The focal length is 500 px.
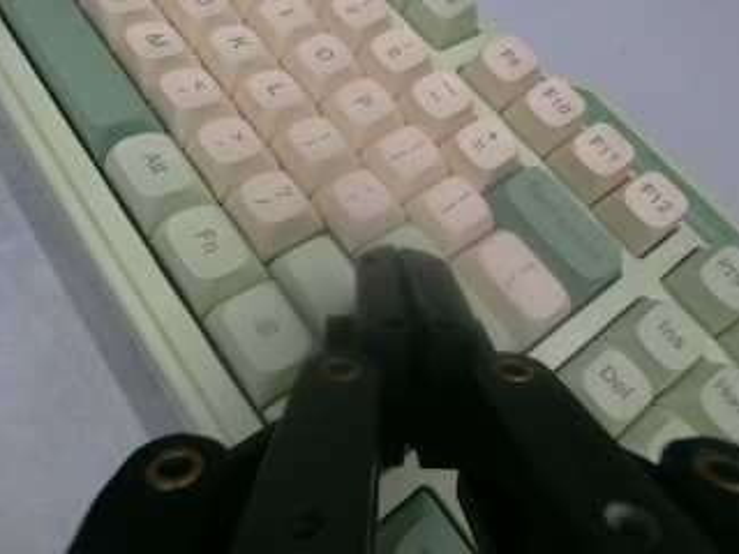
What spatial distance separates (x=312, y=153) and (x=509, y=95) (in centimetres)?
6.2

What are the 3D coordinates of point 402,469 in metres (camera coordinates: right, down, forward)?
(0.006, 0.034, 0.088)

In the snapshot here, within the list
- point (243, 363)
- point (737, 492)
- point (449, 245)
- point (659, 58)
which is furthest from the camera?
point (659, 58)

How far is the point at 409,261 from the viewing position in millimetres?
94

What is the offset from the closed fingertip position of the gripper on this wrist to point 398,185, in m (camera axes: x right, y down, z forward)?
(0.001, -0.029, 0.014)

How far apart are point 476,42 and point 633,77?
0.11 meters

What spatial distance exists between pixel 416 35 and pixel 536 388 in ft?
0.42

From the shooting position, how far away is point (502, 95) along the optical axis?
14.4 centimetres

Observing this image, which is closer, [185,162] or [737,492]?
[737,492]

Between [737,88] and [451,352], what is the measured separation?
0.836 ft

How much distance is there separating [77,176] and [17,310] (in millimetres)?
36

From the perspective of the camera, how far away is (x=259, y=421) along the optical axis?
0.327ft

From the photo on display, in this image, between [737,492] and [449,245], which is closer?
[737,492]

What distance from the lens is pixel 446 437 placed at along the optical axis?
78mm

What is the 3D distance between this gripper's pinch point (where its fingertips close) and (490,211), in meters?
0.04

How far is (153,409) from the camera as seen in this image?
0.379 feet

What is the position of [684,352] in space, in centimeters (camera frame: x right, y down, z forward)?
(7.2, 1.7, 11.6)

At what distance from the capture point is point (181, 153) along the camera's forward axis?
0.385ft

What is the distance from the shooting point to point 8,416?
10.7cm

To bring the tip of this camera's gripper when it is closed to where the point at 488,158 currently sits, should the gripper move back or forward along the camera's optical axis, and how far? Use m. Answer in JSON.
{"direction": "forward", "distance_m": 0.018}

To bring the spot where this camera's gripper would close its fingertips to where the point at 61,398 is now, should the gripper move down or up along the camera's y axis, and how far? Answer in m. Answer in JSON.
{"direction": "down", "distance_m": 0.021}

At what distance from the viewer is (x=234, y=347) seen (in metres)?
0.10

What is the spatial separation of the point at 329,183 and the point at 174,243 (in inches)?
1.52

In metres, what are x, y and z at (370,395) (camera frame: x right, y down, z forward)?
(0.000, 0.015, 0.065)

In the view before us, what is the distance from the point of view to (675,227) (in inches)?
5.55

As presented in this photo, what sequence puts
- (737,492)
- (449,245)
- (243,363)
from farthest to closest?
(449,245) → (243,363) → (737,492)

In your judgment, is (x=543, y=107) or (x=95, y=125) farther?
(x=543, y=107)
